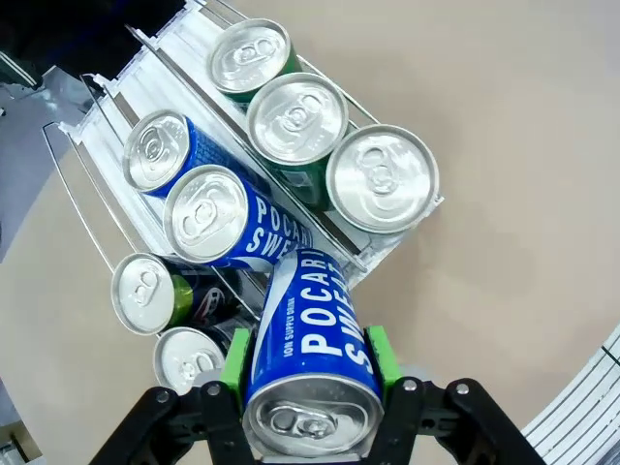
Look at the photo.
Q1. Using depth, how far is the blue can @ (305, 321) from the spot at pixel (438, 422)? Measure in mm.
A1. 64 millimeters

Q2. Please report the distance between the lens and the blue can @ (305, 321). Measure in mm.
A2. 134 millimeters

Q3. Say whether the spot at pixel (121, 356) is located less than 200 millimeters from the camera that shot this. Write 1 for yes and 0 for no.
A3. 0

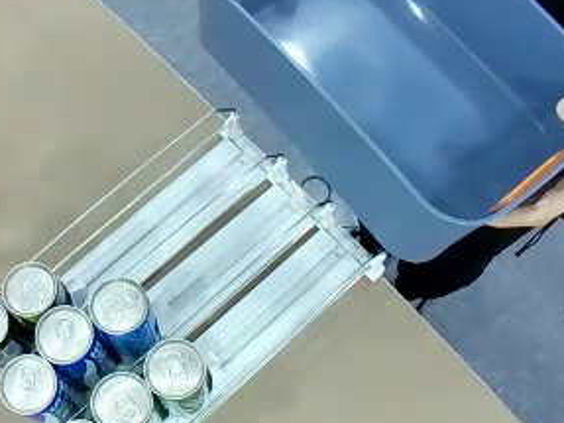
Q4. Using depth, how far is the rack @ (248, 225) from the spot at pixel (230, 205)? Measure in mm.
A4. 31 millimeters

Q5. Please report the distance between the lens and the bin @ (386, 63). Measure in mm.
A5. 581 millimeters

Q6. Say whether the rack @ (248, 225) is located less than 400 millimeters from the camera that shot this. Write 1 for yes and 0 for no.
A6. 0

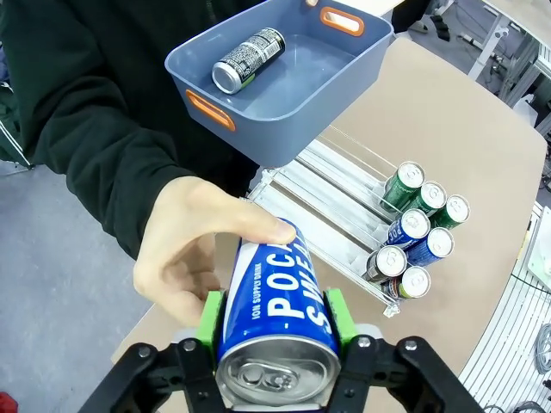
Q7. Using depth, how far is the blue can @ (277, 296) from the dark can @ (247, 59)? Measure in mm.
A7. 350 millimeters

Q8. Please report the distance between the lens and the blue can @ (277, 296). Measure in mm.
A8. 128 millimeters

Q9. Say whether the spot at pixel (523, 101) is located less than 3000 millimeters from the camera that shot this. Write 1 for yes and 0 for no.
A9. 1

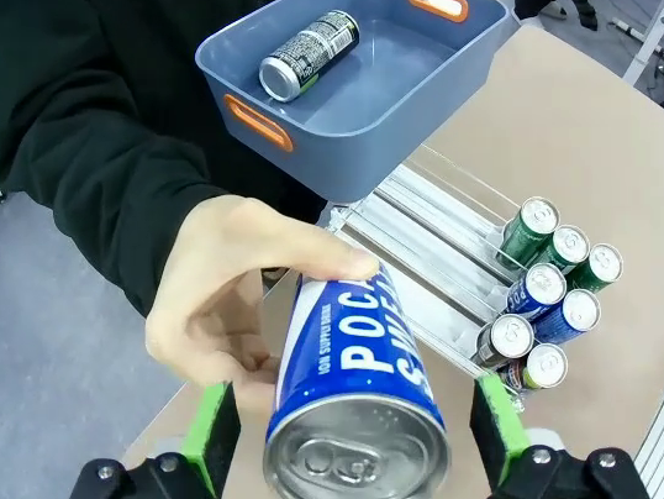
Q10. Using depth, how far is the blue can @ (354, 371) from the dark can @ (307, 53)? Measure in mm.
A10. 363 millimeters

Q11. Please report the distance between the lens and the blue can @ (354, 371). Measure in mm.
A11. 129 millimeters

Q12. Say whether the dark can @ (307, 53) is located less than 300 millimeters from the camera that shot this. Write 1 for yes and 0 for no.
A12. 0

